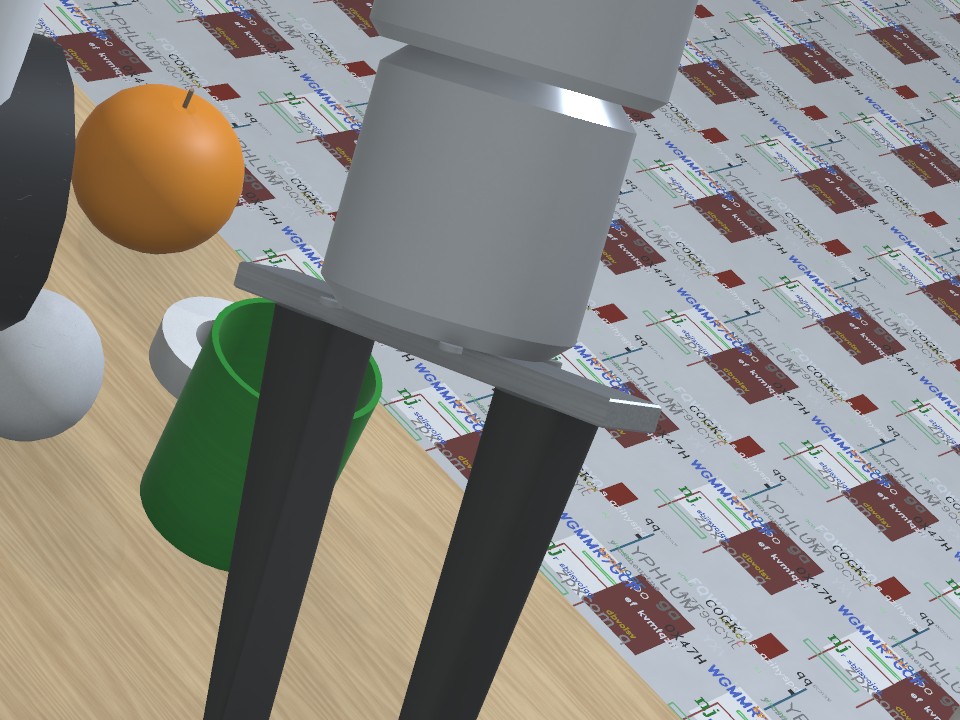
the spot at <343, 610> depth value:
1.20 m
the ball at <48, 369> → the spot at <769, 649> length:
1.58 m
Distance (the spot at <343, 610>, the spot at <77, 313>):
0.17 m
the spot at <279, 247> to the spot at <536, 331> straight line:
2.28 m
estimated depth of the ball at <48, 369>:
1.15 m
